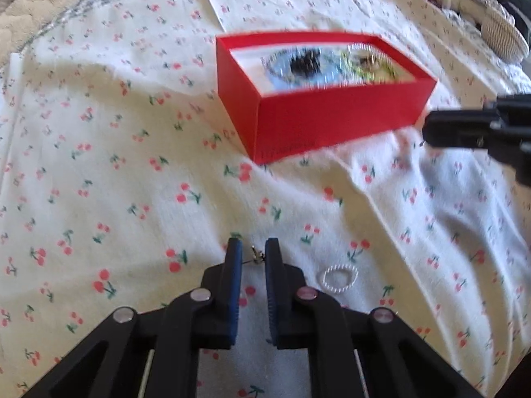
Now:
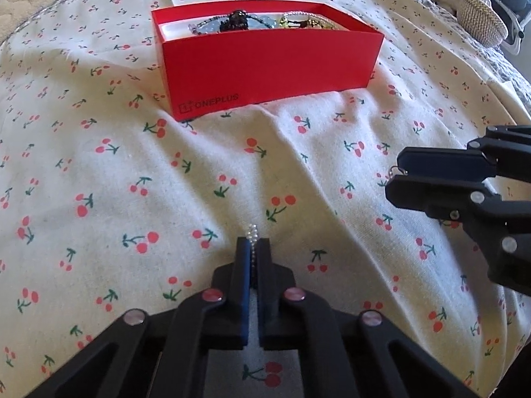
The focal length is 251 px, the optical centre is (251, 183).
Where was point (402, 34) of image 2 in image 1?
[434, 55]
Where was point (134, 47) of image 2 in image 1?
[186, 67]
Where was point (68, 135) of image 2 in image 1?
[135, 175]
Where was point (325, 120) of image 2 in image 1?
[385, 167]
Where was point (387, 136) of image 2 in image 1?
[433, 179]
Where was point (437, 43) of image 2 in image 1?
[467, 67]
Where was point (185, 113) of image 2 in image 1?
[266, 158]
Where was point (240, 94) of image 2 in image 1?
[316, 140]
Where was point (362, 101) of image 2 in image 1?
[414, 145]
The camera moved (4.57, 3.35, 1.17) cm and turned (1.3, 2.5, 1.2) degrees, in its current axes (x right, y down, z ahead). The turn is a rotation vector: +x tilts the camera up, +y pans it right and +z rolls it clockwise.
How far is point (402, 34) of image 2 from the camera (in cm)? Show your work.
Match in image 1: (434, 55)
Lens distortion: too large to triangulate
Depth ≈ 32.7 cm
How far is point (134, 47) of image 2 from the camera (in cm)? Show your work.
Match in image 1: (186, 67)
Lens distortion: too large to triangulate
Depth ≈ 21.5 cm
